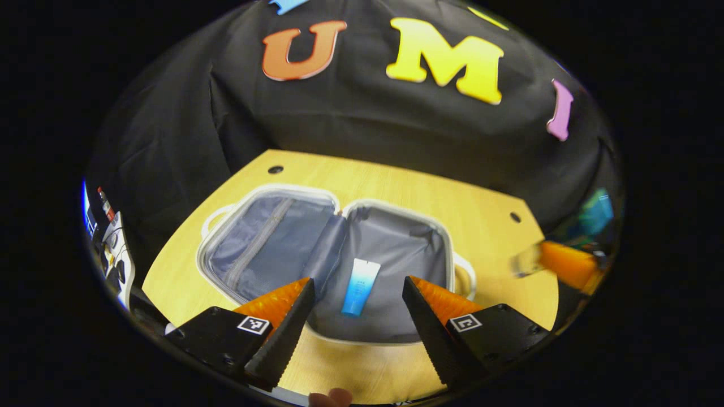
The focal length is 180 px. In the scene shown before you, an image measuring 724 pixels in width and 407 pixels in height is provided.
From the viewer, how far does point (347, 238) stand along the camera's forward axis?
12.58 inches

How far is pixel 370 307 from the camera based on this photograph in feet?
0.78

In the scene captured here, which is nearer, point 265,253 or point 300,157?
point 265,253

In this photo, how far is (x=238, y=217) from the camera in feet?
0.96

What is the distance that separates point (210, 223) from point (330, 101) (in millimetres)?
511

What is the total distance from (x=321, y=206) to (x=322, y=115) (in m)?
0.35

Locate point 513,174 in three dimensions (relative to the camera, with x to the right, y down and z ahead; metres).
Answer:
(0.564, -0.129, 0.478)

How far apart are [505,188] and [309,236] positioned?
27.74 inches

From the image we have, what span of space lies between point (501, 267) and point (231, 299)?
0.54m

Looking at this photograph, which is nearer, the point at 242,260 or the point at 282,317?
the point at 282,317

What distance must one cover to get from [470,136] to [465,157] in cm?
8.4

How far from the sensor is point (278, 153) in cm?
62.5

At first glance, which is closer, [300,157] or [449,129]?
[449,129]

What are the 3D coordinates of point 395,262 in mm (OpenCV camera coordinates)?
(62, 117, 309)

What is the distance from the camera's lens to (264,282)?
0.22 metres

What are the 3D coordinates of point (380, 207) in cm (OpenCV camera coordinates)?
(3.9, 0.4, 36.2)

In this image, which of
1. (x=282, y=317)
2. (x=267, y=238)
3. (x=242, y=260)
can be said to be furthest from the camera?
(x=267, y=238)

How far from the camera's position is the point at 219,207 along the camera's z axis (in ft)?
1.23

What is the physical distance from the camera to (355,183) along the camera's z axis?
50.9 centimetres

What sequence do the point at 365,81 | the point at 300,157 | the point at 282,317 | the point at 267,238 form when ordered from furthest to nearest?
the point at 300,157 → the point at 365,81 → the point at 267,238 → the point at 282,317

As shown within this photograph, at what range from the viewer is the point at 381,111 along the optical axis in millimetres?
449

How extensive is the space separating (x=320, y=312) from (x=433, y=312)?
0.20 metres

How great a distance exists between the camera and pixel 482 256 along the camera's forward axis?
1.116 ft
